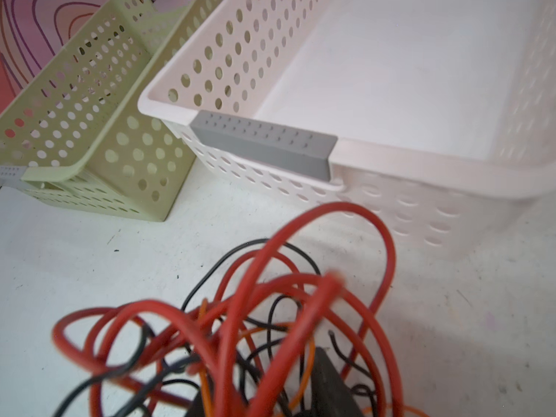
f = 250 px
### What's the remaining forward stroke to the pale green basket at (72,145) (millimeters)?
265 millimeters

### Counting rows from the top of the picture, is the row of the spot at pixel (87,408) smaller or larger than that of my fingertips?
larger

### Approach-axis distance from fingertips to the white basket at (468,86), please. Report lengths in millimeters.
136 millimeters

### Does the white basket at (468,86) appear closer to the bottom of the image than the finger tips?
no

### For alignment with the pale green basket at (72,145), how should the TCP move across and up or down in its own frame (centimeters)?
24.7 centimeters to the left and 2.5 centimeters up

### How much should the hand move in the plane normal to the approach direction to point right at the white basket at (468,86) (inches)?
5.8 inches to the right and 3.5 inches up

